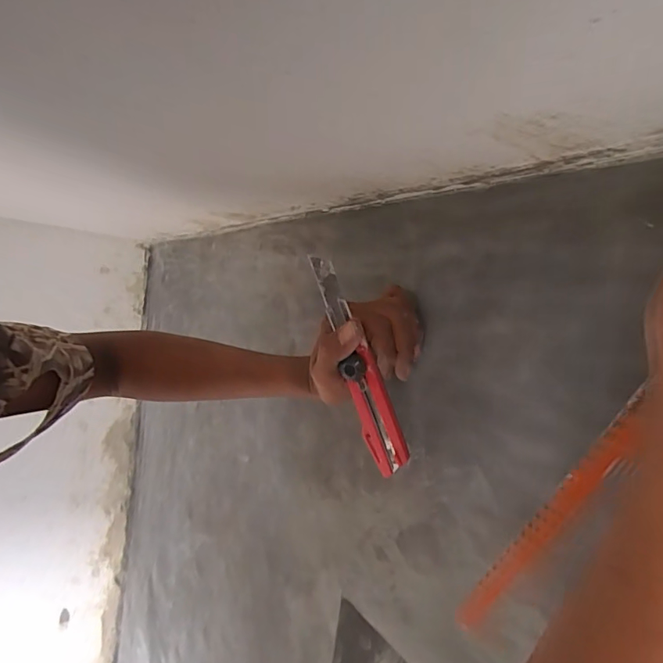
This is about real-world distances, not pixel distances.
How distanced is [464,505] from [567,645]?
182 millimetres

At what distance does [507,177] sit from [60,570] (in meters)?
1.269

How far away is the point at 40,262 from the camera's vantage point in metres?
1.022

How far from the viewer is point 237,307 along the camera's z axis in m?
0.697

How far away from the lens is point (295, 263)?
0.563 m

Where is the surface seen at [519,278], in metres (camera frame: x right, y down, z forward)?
(0.128, -0.036, 0.311)

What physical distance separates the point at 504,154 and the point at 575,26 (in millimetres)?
124

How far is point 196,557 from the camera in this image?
77.1cm

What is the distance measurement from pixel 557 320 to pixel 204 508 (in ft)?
2.185

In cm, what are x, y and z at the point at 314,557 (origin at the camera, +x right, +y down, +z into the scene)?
(-1.8, 23.7, 48.0)

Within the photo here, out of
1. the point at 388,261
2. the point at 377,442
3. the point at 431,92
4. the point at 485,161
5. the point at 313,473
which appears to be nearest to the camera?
the point at 431,92

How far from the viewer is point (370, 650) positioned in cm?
47.2

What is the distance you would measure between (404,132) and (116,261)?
3.260ft

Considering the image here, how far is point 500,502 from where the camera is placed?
0.308 metres

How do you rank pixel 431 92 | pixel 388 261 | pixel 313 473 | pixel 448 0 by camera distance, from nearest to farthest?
pixel 448 0, pixel 431 92, pixel 388 261, pixel 313 473

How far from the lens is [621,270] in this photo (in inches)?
10.20

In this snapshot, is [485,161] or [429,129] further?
[485,161]

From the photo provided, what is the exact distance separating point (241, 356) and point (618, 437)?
331mm

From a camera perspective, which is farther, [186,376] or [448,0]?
[186,376]

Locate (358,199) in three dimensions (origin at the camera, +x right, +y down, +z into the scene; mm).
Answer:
(25, -123, 427)

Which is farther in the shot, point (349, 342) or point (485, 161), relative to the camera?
point (349, 342)

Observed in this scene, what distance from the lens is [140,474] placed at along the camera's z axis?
1.110 meters

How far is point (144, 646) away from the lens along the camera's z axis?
1039 millimetres
